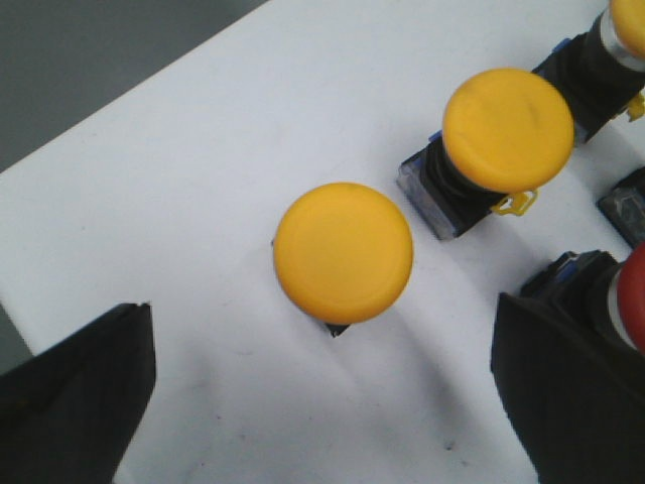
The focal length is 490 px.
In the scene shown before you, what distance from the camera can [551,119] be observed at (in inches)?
5.70

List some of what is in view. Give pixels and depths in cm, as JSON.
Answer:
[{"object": "yellow button", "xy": [344, 253], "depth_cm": 13.0}, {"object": "red button", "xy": [631, 309], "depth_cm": 13.1}]

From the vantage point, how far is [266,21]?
22.9 centimetres

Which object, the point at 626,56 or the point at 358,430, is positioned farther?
the point at 358,430

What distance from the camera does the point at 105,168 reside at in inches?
8.23

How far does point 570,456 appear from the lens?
0.079 m

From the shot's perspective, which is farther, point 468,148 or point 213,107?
point 213,107

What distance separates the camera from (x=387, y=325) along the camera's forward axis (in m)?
0.199

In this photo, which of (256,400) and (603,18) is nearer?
(603,18)

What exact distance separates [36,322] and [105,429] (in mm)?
136

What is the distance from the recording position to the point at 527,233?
212mm

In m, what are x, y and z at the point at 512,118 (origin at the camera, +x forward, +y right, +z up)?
(0.144, 0.055, 0.029)

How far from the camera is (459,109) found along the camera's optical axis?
0.145 metres

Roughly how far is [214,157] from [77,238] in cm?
6.4

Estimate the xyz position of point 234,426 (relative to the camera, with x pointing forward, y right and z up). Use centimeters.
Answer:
(18.8, -3.4, -7.8)

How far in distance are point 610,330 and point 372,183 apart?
0.104 meters

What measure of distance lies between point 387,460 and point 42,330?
141 millimetres

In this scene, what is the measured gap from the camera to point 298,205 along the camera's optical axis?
0.439ft
